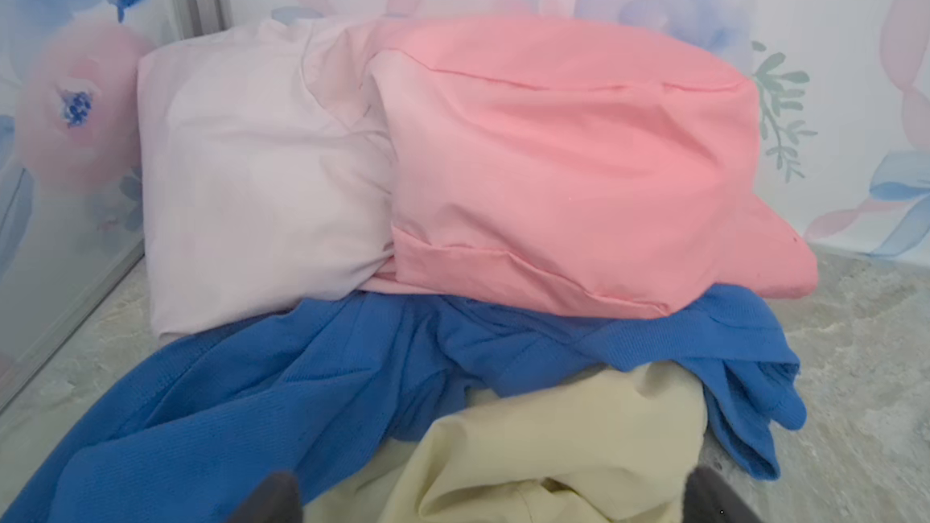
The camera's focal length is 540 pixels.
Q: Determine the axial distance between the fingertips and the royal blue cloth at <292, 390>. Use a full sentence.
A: The along-axis distance from the fingertips to the royal blue cloth works out to 13.0 cm.
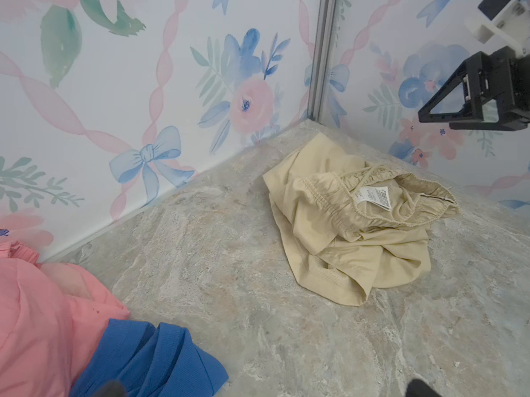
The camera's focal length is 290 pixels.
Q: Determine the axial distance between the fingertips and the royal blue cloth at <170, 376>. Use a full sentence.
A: The along-axis distance from the fingertips to the royal blue cloth works out to 15.4 cm.
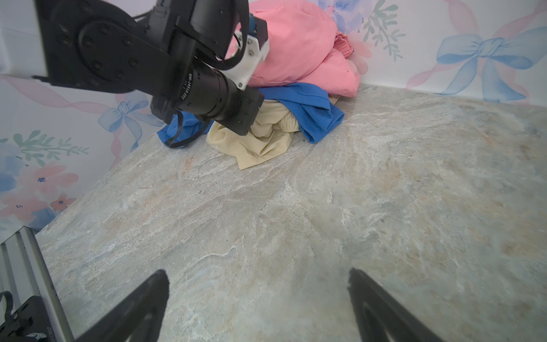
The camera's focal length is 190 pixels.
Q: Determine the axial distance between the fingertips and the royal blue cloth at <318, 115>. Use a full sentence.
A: The along-axis distance from the fingertips to the royal blue cloth at <318, 115> works out to 31.7 cm.
